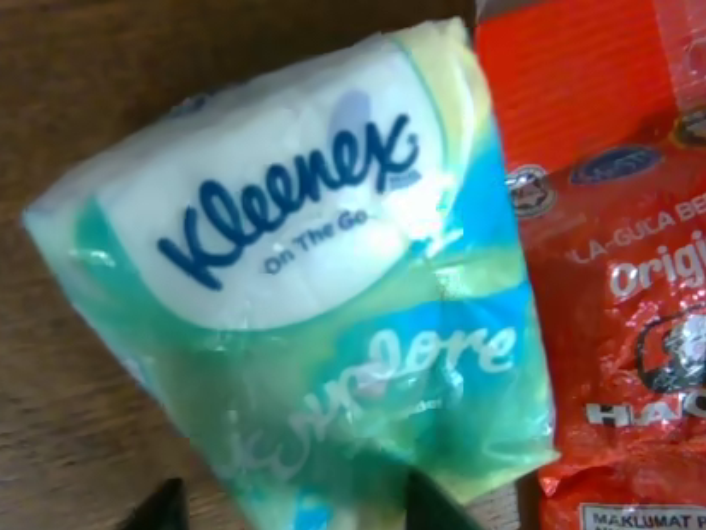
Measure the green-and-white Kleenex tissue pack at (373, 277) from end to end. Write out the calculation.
True span ≈ 5.2 cm
Edges: (161, 402), (508, 199)
Apparent span = √((508 − 161)² + (402 − 199)²) = 402 px
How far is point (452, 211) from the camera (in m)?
0.07
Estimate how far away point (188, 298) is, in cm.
6.6
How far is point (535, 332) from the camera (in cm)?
7.9
